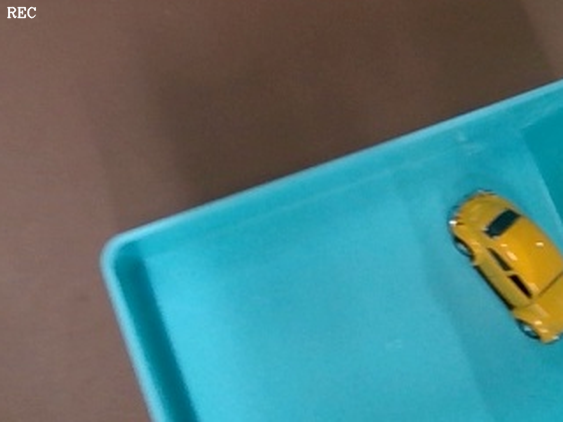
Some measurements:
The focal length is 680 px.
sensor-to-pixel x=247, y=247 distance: 0.458 m
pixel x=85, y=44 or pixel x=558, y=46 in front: pixel x=85, y=44
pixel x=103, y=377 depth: 0.430 m
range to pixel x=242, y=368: 0.448 m
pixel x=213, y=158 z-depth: 0.462 m
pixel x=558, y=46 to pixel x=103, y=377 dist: 0.409 m
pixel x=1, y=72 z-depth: 0.440 m
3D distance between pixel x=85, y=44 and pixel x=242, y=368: 0.242 m
